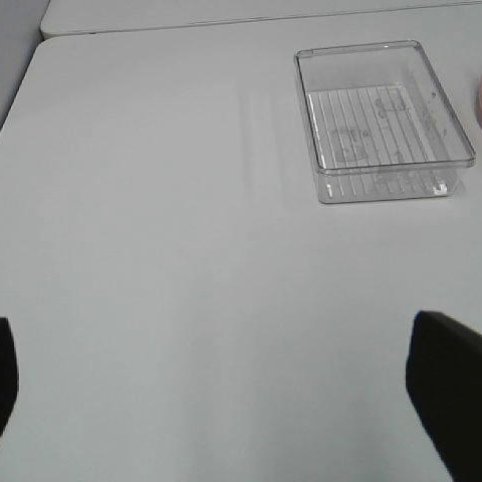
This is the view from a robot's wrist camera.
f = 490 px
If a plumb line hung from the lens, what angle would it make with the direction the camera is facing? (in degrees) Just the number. 37
